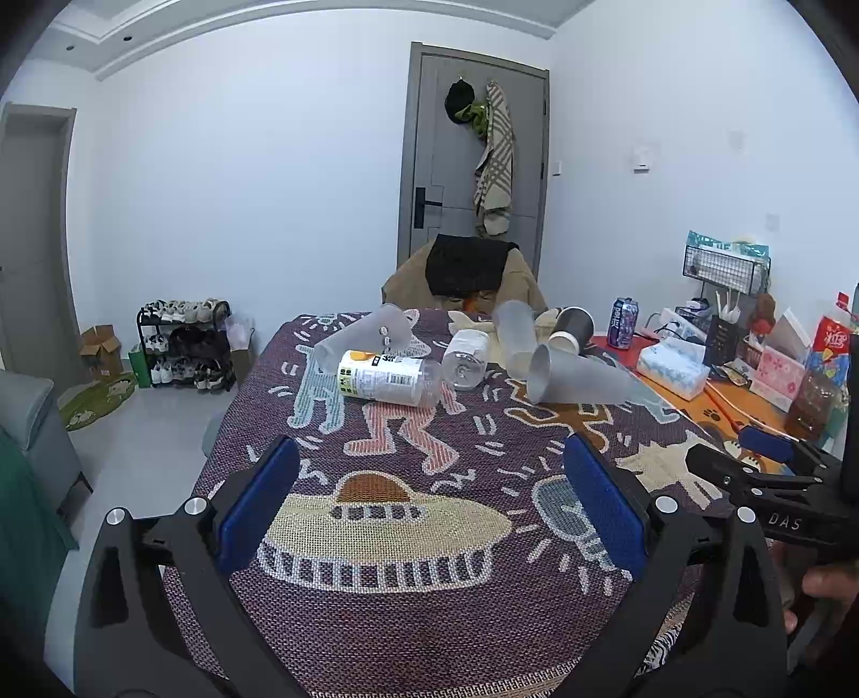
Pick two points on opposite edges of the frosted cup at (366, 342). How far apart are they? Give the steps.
Actual size ≈ 16.7 cm
Opposite edges: (321, 368), (408, 319)
Size in the image = √((408 − 321)² + (368 − 319)²) = 100 px
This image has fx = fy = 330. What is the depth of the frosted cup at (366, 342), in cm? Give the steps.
Depth = focal length × actual size ÷ size in the image = 330 × 16.7 ÷ 100 = 55.1 cm
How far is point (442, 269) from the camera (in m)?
1.183
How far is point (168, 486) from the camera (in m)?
0.990
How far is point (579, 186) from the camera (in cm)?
149.0
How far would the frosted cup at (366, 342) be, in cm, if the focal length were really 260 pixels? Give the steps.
Depth = focal length × actual size ÷ size in the image = 260 × 16.7 ÷ 100 = 43.4 cm
